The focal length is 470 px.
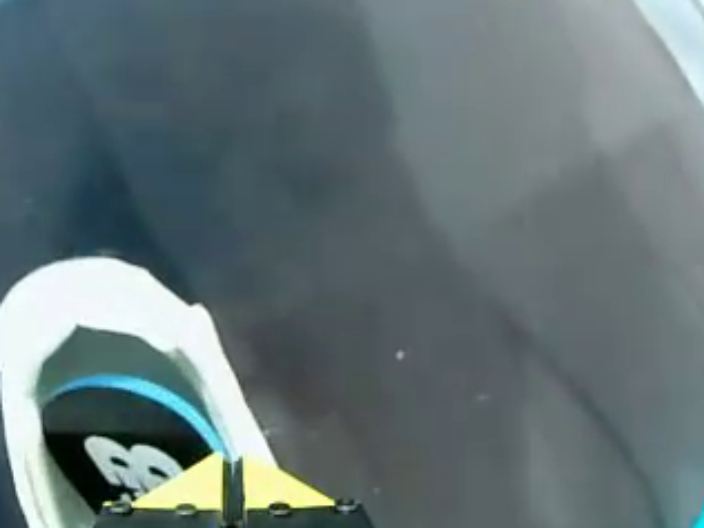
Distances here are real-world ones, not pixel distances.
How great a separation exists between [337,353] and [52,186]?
176 mm

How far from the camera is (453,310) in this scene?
270mm

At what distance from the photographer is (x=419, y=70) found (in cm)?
32.0

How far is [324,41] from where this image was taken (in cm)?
29.9

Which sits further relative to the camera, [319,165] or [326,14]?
[326,14]

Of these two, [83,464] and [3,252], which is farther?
[3,252]

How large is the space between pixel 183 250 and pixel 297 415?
10.1 cm

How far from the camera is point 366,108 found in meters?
0.291

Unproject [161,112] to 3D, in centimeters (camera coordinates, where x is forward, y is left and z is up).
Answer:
(24.4, 10.5, 8.8)

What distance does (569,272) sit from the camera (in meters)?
0.313

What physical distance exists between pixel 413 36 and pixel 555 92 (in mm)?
142

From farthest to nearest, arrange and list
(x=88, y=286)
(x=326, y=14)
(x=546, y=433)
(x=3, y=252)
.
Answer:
(x=326, y=14) > (x=546, y=433) > (x=3, y=252) > (x=88, y=286)

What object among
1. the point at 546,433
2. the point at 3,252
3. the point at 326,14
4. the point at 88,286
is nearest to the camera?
the point at 88,286

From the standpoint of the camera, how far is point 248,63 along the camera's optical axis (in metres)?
0.273

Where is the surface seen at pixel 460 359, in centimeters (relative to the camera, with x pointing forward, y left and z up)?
(26.3, -6.3, -5.3)

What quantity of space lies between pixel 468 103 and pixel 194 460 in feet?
0.979

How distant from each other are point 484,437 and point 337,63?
250 millimetres

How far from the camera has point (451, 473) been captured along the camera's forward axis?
24.2 cm

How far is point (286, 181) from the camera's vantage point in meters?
0.257

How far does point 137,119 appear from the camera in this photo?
0.238 m

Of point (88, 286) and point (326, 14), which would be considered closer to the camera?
point (88, 286)

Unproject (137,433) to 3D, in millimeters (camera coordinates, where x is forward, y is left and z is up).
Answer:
(114, 57, -47)

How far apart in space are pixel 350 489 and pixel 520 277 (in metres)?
0.167
